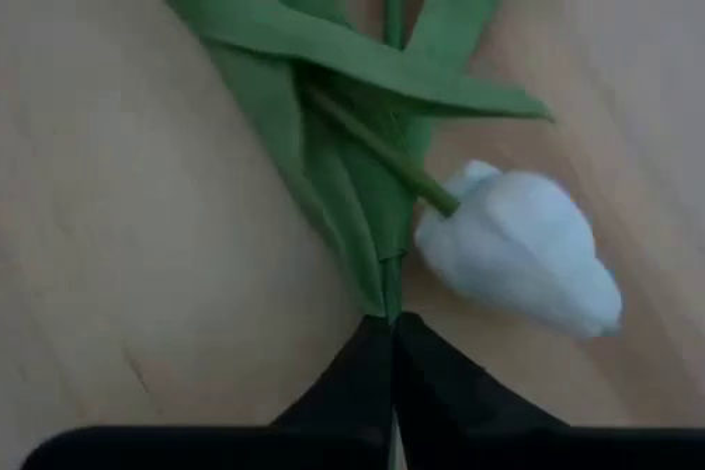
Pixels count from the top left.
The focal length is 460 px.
| measured depth of the white tulip at (521,250) (inches) | 3.6 |
| the white tulip at (521,250) real-world length (inches) | 1.7 |
| the white tulip at (521,250) - width (inches) | 1.1 |
| distance camera to the thin green stem at (389,288) (inches) | 4.5 |
